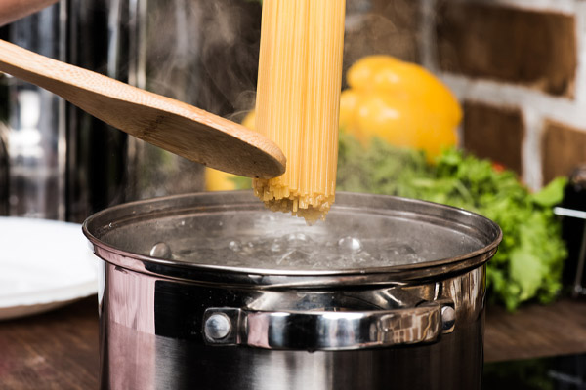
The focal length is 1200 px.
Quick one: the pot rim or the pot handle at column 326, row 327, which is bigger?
The pot rim

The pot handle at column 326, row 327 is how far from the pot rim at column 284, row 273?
3.7 centimetres

